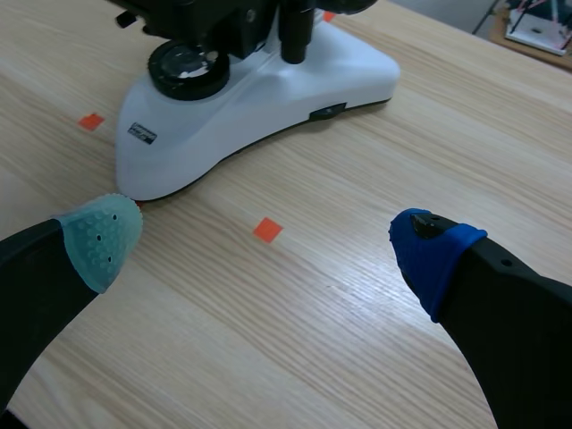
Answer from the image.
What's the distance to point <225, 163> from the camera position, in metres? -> Somewhere near 0.34 m.
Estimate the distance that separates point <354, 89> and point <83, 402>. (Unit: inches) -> Around 14 in, point to point.
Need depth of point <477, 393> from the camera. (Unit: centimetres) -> The camera is 25 cm from point <477, 393>.
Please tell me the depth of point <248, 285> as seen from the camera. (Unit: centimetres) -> Point <248, 285> sits about 28 cm away.
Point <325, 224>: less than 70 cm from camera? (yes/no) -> Yes
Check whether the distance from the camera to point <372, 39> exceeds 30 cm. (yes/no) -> Yes
